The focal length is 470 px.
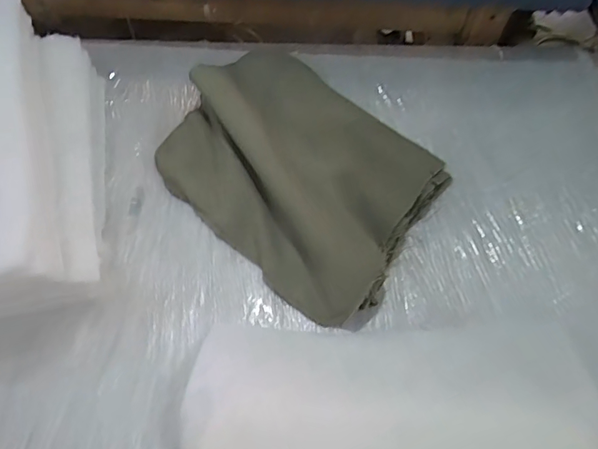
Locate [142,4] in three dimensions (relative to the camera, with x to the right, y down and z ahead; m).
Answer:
(-0.346, -0.486, 1.015)

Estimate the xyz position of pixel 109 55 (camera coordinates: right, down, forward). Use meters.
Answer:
(-0.412, -0.364, 0.988)

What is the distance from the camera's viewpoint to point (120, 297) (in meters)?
0.686

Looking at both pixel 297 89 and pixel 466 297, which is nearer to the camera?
pixel 466 297

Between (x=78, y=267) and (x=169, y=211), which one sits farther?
(x=169, y=211)

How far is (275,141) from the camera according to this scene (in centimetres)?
79.0

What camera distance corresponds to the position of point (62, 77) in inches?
31.28

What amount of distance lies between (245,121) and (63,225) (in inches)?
13.63

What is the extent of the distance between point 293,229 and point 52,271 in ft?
1.127

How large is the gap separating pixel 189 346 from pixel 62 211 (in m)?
0.266

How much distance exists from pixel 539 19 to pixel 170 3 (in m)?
1.612

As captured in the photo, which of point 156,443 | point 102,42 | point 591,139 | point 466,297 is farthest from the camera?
point 102,42

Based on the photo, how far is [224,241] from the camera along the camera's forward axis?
2.470ft

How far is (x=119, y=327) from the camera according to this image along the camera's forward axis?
664 millimetres

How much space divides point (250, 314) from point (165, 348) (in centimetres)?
13.0

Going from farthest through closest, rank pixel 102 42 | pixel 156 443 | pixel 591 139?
pixel 102 42 > pixel 591 139 > pixel 156 443

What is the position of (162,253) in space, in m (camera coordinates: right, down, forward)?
(-0.220, 0.047, 0.742)

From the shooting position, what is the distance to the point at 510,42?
1.940 meters

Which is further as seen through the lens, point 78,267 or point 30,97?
point 30,97

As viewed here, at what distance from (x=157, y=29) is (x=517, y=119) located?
1.259 meters

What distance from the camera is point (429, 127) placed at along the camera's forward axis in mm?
895

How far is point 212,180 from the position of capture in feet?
2.576

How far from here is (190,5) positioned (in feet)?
3.349
